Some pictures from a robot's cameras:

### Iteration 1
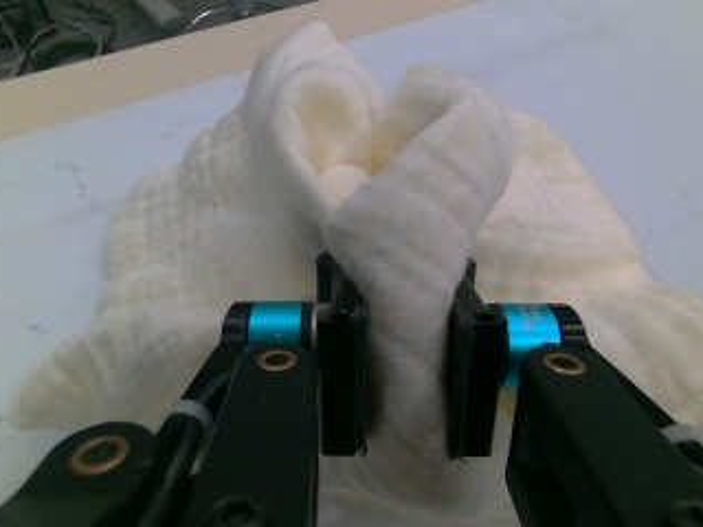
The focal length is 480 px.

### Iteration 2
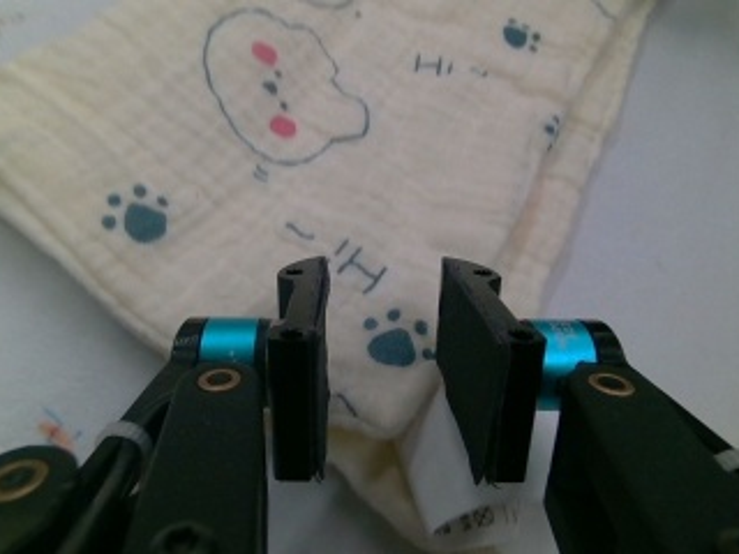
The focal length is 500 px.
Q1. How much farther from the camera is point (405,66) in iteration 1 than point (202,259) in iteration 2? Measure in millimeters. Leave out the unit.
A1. 191

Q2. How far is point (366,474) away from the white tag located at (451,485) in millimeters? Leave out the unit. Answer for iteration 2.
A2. 19

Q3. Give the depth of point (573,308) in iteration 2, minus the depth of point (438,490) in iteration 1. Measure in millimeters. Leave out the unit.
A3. 55

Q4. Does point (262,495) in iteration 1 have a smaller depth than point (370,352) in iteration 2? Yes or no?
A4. Yes

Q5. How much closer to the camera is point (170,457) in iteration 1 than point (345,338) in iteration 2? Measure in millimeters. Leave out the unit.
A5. 45

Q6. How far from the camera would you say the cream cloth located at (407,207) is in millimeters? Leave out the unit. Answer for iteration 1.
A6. 94

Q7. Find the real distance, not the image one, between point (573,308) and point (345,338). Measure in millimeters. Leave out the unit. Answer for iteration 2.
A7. 74

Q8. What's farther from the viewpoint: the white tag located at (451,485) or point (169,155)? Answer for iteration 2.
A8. point (169,155)

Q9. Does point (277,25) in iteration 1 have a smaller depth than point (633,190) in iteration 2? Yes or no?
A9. No

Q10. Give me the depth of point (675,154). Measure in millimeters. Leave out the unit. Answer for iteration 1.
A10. 267

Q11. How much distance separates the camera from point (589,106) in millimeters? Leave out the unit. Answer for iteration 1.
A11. 286

